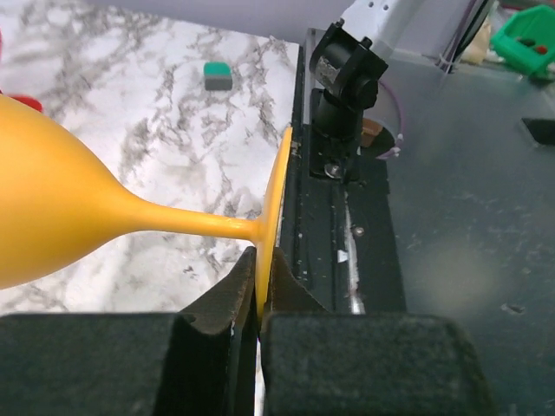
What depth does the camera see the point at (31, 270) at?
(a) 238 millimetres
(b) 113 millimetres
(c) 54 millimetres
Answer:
b
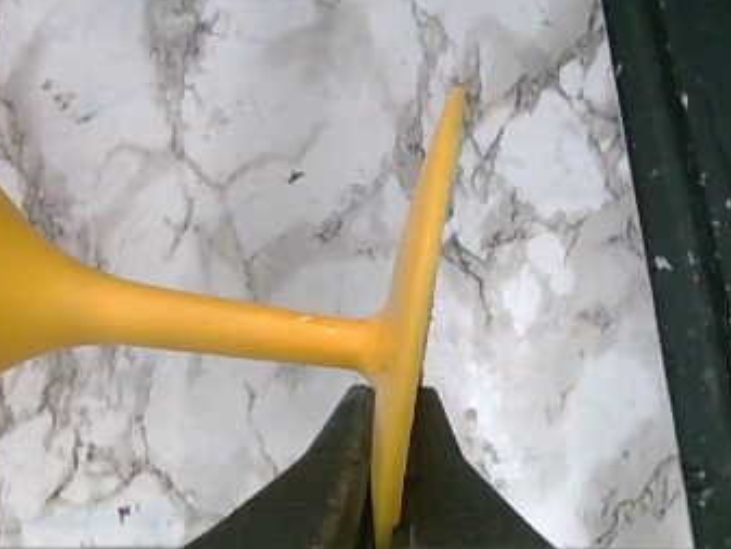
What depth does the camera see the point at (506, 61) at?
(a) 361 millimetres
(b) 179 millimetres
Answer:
a
